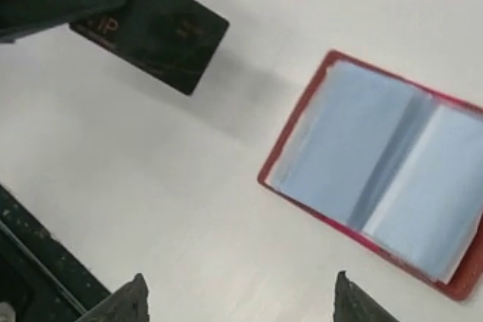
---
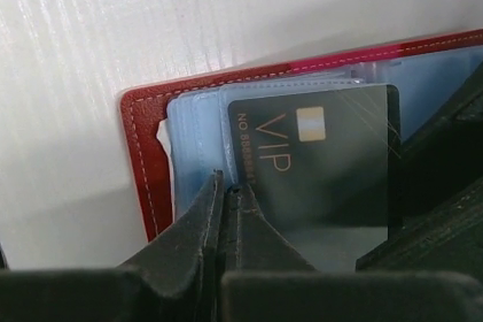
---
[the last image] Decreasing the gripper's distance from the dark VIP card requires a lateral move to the right.
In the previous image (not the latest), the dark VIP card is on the left.
